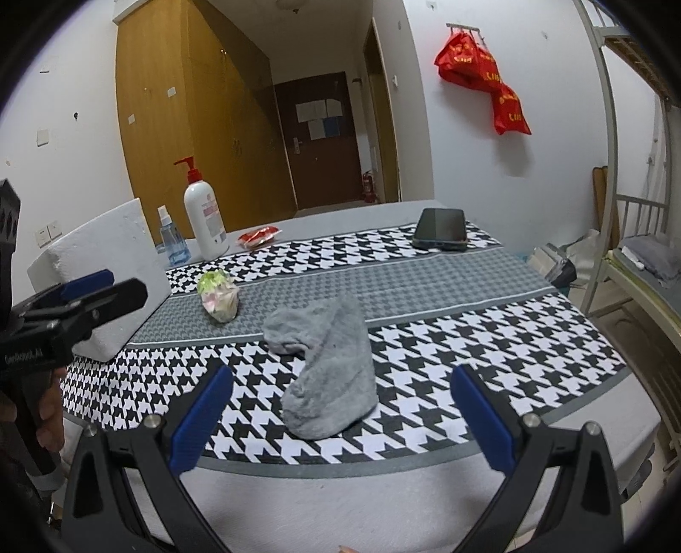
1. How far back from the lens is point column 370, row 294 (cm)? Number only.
26.4
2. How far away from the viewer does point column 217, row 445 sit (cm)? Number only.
13.7
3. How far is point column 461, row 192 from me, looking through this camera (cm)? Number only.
122.0
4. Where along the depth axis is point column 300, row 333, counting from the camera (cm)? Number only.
20.8
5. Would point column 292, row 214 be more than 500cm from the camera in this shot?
No.
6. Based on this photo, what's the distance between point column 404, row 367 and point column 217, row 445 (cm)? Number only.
14.2
